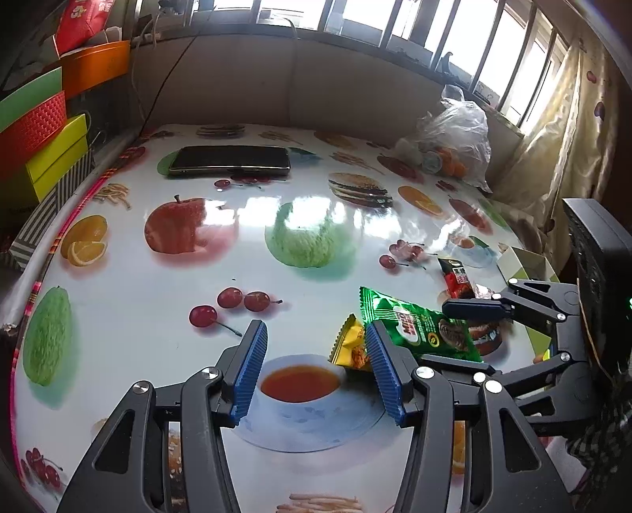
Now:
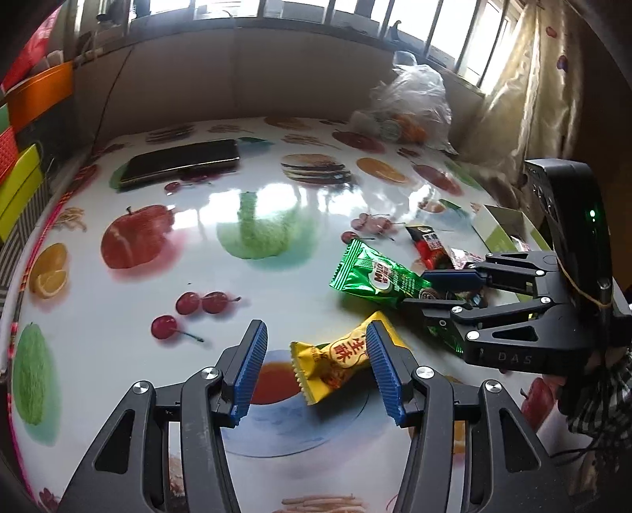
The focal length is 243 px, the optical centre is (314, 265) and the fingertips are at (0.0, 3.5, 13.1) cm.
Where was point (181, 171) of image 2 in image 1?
[232, 171]
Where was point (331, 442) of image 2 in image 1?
[347, 446]
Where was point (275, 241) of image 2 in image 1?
[319, 253]
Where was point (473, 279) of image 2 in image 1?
[495, 311]
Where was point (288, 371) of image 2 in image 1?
[315, 374]
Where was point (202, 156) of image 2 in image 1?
[253, 159]
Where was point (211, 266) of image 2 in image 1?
[255, 266]
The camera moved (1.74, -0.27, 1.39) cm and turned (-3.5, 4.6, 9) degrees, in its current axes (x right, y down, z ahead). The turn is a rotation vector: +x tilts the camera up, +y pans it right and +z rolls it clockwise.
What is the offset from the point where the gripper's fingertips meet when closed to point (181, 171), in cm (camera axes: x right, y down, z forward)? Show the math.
Match in image 1: (232, 171)
Lens distortion: too large to triangulate
Depth ~ 25.1 cm
Right of the camera ~ -16.3 cm
Down from the camera ~ -11.5 cm
Offset = (right, down, depth) - fingertips = (-16.3, -11.5, 25.1) - (0.0, 3.5, 13.1) = (-16.3, -15.0, 12.0) cm
Would closing now pinch that exact spot? no
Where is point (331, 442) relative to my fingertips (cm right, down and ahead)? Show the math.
Match in image 1: (347, 446)
Lens distortion: noticeable, but triangulation still works here
Without the rotation = (347, 446) rotated by (3.5, -4.6, -9) degrees = (352, 417)
Disparity in y = 417 - 442 = -25 px
Pixels from centre = 417 - 265 = 152 px
Depth = (focal length * move down - pixels from centre * move ahead) / disparity = (243 * (-0.27) - 152 * 1.39) / (-25) = (-65.61 - 211.28) / (-25) = -276.89 / (-25) = 11.1 cm
Right of the camera ~ 1.0 cm
Down from the camera ~ 10.1 cm
Offset = (right, down, depth) - fingertips = (1.0, 10.1, 11.1) - (0.0, 3.5, 13.1) = (1.0, 6.6, -2.0) cm
Would closing now pinch that exact spot? no
